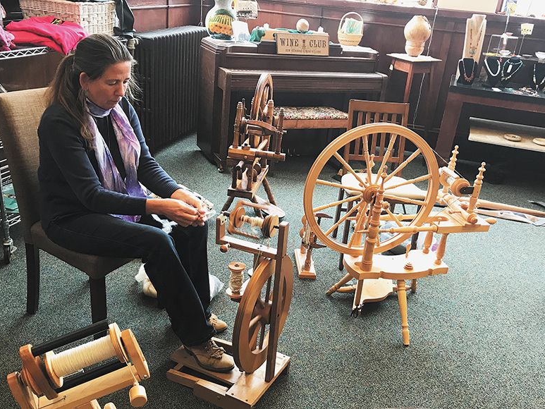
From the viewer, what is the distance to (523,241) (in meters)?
3.02

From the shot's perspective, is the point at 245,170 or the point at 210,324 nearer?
the point at 210,324

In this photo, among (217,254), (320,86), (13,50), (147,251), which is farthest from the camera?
(320,86)

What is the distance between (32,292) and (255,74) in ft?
6.80

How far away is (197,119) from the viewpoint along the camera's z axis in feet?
14.4

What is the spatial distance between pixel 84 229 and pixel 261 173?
3.07 ft

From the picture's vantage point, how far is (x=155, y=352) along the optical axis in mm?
1857

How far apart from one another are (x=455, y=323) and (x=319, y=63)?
2246mm

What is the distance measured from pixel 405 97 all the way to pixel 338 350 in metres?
2.52

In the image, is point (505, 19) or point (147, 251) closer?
point (147, 251)

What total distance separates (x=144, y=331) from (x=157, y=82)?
2.16 meters

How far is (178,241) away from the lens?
178 cm

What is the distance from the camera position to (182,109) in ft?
13.4

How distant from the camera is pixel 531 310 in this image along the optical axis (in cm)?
234

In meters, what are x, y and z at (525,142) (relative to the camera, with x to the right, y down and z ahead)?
(1.88, -0.46, 3.80)

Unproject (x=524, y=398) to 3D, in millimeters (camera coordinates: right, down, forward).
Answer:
(889, 686, 1807)

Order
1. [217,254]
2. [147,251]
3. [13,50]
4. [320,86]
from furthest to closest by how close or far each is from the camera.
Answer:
[320,86]
[217,254]
[13,50]
[147,251]

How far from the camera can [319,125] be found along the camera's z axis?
3.69 meters

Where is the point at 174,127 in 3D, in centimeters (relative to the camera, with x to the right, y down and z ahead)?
(-77, -61, 402)

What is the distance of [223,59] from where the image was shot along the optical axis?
3.49 metres

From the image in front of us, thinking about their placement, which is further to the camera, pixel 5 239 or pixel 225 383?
pixel 5 239

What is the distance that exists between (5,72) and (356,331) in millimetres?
2096

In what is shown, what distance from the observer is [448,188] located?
6.69ft
